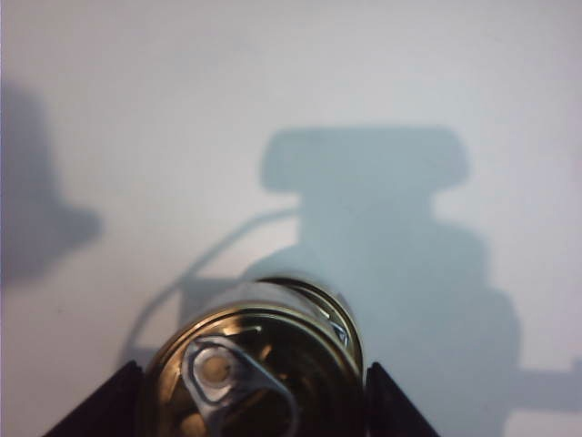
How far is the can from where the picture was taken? 9.6 centimetres
